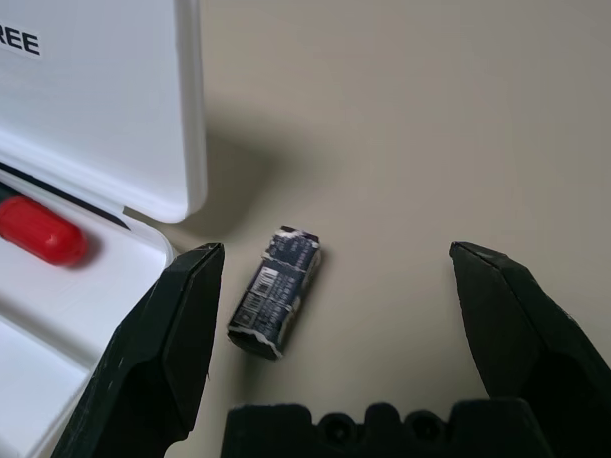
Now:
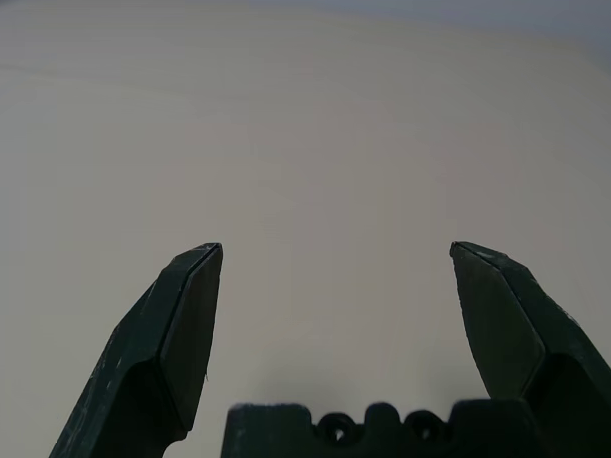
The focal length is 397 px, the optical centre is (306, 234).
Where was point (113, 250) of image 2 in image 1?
[328, 71]
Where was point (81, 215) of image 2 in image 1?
[272, 26]
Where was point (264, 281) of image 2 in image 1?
[547, 120]
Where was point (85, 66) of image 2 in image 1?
out of view
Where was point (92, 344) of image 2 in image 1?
[344, 190]
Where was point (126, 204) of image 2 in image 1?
[324, 12]
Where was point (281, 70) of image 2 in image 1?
out of view
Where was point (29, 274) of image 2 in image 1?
[236, 99]
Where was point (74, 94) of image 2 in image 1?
out of view
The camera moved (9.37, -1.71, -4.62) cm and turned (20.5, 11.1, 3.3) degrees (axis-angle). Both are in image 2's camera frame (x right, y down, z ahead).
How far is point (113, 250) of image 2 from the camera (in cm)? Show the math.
In image 1: (328, 71)
Lens distortion: small
Corrected for the turn = (328, 71) rotated by (-20.5, -11.1, -3.3) degrees = (246, 222)
Shift in x = 246 − 113 = 133 px
Pixels from centre = 246 − 306 = -60 px
Depth = (focal length × move right − pixels from centre × move ahead) ÷ shift = (397 × 9.37 − (-60) × (-4.62)) ÷ 133 = (3719.89 − 277.2) ÷ 133 = 3442.69 ÷ 133 = 25.9 cm
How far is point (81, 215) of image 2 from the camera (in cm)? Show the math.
In image 1: (272, 26)
Lens distortion: small
Corrected for the turn = (272, 26) rotated by (-20.5, -11.1, -3.3) degrees = (192, 184)
Shift in x = 192 − 81 = 111 px
Pixels from centre = 192 − 306 = -114 px
Depth = (focal length × move right − pixels from centre × move ahead) ÷ shift = (397 × 9.37 − (-114) × (-4.62)) ÷ 111 = (3719.89 − 526.68) ÷ 111 = 3193.21 ÷ 111 = 28.8 cm
